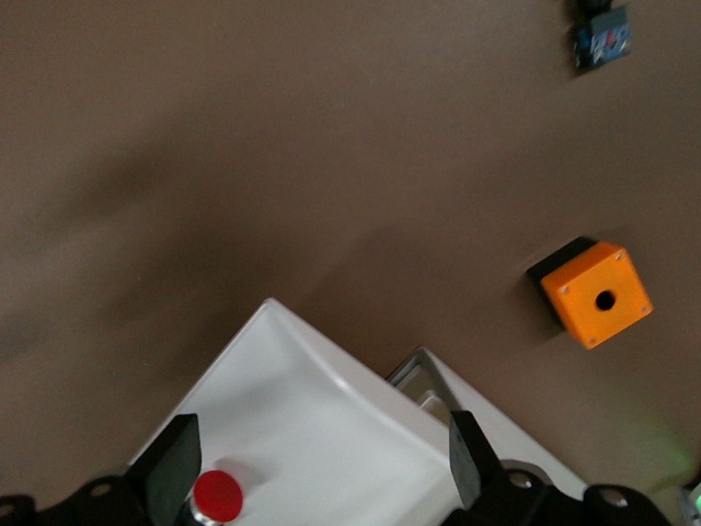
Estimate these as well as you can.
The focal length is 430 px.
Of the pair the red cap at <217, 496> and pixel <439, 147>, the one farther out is pixel <439, 147>.
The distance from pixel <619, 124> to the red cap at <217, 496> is forty-nine centimetres.
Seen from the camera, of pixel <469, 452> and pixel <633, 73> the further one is pixel <633, 73>.
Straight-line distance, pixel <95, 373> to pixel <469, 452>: forty-six centimetres.
